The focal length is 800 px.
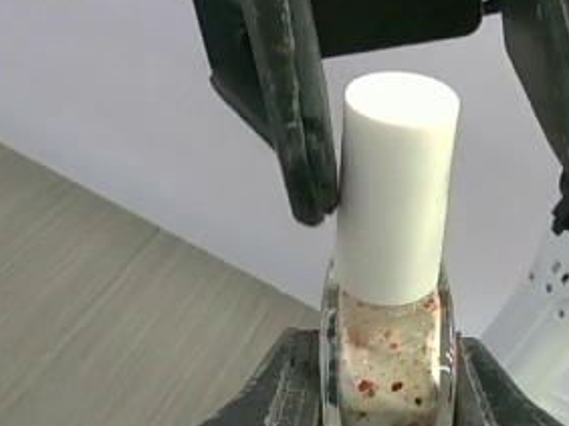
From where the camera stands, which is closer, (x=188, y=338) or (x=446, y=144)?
(x=446, y=144)

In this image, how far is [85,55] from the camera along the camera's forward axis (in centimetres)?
89.5

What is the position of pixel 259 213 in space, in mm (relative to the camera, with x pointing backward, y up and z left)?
(-912, -1, 26)

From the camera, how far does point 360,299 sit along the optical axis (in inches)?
4.60

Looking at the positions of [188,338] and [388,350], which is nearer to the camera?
[388,350]

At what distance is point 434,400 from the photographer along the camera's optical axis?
0.381ft

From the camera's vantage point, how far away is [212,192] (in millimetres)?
918

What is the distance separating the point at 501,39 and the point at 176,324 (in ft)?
1.37

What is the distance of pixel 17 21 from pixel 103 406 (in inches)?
17.67

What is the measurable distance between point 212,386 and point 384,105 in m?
0.67

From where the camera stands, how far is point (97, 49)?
2.909 feet

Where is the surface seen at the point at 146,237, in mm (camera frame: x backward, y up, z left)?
(-880, -27, 145)

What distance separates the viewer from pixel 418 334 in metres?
0.12

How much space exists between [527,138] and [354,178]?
2.370ft

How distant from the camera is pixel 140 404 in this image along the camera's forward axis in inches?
27.31

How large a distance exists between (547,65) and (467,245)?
77.0cm

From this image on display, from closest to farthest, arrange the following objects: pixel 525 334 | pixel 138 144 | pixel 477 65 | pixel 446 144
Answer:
1. pixel 446 144
2. pixel 525 334
3. pixel 477 65
4. pixel 138 144

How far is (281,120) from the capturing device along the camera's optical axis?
106 mm

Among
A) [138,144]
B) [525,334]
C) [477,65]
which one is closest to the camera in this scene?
[525,334]

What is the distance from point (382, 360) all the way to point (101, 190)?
0.88 m

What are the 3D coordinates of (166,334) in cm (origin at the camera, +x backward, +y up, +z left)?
(-77.5, -11.6, 11.0)

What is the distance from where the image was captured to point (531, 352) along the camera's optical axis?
0.50 m
